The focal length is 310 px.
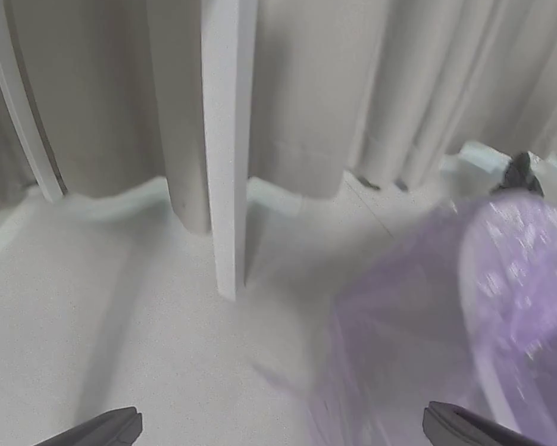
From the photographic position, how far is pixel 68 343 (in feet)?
1.004

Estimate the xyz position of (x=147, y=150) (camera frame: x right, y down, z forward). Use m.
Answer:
(-0.198, -0.112, 0.445)

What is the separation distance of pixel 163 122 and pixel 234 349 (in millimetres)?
275

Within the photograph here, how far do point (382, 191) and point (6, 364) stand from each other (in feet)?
2.156

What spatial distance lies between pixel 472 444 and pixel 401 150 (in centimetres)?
49.5

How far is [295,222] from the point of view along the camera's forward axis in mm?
494

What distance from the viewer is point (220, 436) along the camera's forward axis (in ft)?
0.861

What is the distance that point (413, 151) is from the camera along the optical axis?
504mm

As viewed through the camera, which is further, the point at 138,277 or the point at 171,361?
the point at 138,277

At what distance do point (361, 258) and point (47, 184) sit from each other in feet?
1.716

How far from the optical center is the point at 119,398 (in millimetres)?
274

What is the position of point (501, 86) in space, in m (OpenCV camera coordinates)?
(0.526, -0.339, 0.614)

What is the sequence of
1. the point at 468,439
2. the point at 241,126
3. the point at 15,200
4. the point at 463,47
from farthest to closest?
the point at 15,200, the point at 463,47, the point at 241,126, the point at 468,439

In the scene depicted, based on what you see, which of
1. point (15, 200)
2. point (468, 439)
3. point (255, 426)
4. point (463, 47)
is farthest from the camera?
point (15, 200)

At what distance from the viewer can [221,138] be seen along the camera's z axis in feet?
0.736

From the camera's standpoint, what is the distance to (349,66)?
1.179 feet

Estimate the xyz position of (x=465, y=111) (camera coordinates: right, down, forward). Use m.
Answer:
(0.310, -0.193, 0.461)

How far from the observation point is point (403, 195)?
58.0 centimetres

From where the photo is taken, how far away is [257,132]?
46.7 centimetres

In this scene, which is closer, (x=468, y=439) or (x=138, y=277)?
(x=468, y=439)

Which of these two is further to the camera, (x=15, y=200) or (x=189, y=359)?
(x=15, y=200)

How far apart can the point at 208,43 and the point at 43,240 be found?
42.4 centimetres

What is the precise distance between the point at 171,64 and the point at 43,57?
18.6 centimetres
